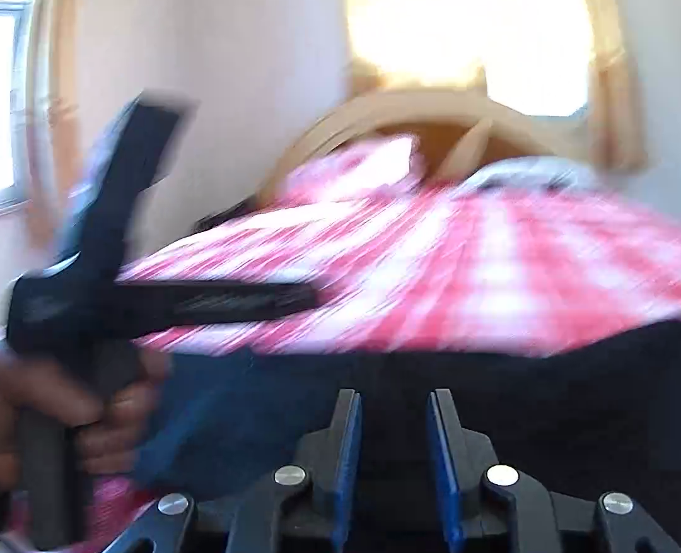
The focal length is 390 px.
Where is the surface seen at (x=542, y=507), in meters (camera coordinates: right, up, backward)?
(0.037, -0.043, -0.056)

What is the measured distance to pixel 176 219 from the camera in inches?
87.05

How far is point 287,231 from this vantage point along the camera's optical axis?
3.526ft

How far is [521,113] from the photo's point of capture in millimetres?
1606

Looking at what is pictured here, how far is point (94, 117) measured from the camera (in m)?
1.582

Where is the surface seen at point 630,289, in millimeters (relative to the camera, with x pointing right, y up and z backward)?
(367, -12, -394)

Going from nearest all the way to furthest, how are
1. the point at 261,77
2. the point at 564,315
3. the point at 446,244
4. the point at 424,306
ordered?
the point at 564,315
the point at 424,306
the point at 446,244
the point at 261,77

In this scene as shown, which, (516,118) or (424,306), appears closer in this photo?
(424,306)

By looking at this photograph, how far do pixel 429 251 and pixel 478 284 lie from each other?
0.678 feet

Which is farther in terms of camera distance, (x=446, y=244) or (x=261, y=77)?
(x=261, y=77)

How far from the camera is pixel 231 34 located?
1.975 meters

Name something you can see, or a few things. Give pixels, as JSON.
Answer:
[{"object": "pants", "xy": [576, 401]}]

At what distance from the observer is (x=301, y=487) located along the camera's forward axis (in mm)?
70

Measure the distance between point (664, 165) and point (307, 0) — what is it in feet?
6.996

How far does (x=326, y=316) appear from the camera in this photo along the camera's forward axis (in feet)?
1.437

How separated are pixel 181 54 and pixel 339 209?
70.72 inches

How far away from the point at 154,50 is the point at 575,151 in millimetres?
2425

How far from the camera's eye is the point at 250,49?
1974 mm
